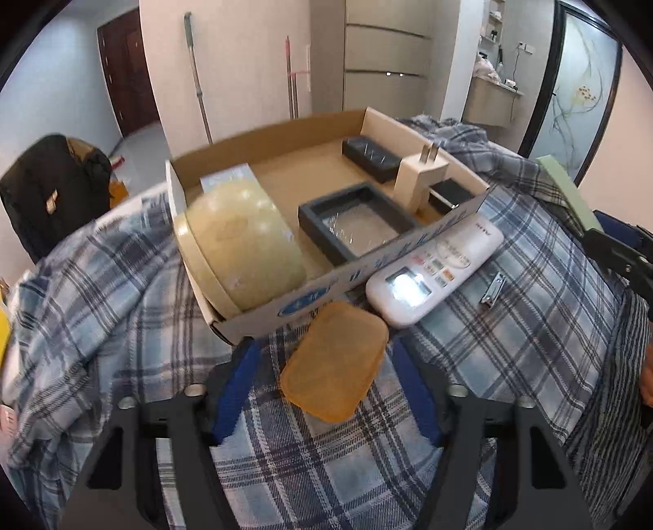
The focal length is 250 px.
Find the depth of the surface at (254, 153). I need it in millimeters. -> 230mm
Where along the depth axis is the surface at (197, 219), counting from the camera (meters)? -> 0.097m
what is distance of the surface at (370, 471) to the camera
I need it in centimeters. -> 9.7cm
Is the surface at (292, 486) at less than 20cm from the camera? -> Yes
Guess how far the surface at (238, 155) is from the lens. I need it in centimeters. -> 22.1cm
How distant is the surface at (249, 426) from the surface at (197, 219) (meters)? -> 0.106m
